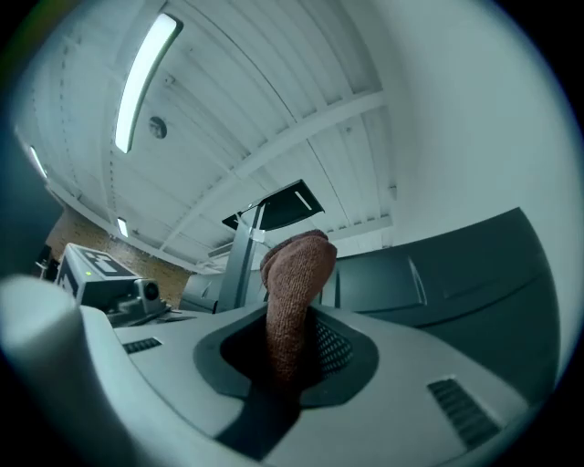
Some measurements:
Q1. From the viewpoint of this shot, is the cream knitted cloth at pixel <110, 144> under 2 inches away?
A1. cream knitted cloth not found

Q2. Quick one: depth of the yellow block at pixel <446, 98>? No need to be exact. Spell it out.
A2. not in view

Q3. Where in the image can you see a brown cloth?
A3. <294, 275>

